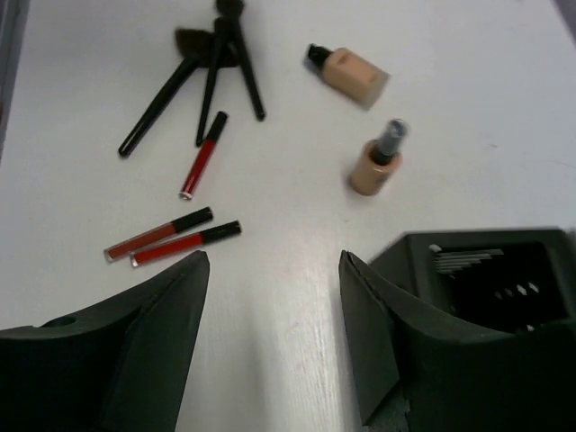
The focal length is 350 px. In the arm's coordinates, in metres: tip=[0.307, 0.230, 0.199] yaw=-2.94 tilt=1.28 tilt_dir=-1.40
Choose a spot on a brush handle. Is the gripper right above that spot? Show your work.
Brush handle: at (189, 65)
Spot straight below the gripper: (261, 316)
Offset right in the picture ≈ -0.093 m
Offset up in the picture ≈ 0.274 m
Picture right, in the arm's axes = (cos(yaw), sin(yaw)) = (cos(-2.94), sin(-2.94)) = (-0.980, -0.200)
Picture up, in the arm's axes = (-sin(yaw), cos(yaw)) = (0.200, -0.980)
Move = offset right * picture right + offset up * picture up = -0.093 * (-0.980, -0.200) + 0.274 * (0.200, -0.980) = (0.146, -0.250) m
Target = tip + move = (0.307, 0.230) + (0.146, -0.250) = (0.453, -0.020) m
Distance to move = sqrt(0.146^2 + (-0.250)^2) = 0.290 m
Lined up (within 0.02 m)? 0.290 >= 0.02, so no
